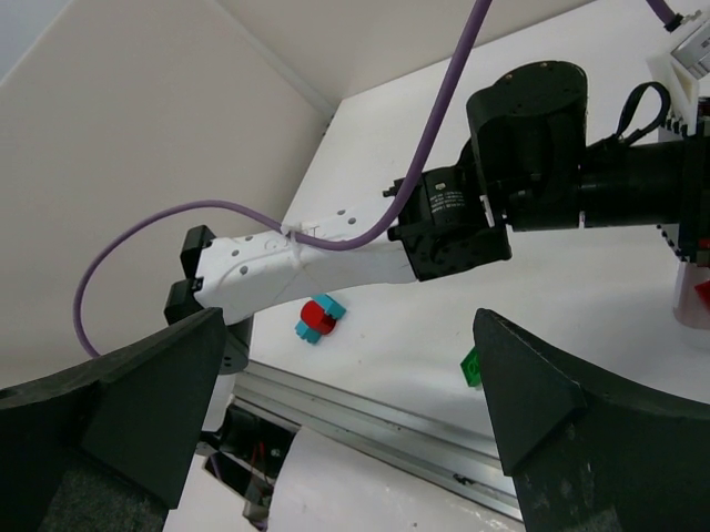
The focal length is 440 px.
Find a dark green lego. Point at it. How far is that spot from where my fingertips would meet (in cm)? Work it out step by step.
Where the fingertips would meet: at (347, 318), depth ≈ 14.9 cm
Dark green lego: at (469, 366), depth ≈ 51.0 cm
Ahead = object depth − fingertip depth = 51.0 − 14.9 = 36.1 cm
Right of the fingertips ≈ 12.9 cm
Down from the fingertips ≈ 10.2 cm
Total distance = √(ahead² + right² + down²) = √(36.1² + 12.9² + 10.2²) = 39.7 cm
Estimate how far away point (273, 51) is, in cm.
107.1
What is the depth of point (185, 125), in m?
0.934
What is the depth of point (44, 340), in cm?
75.5
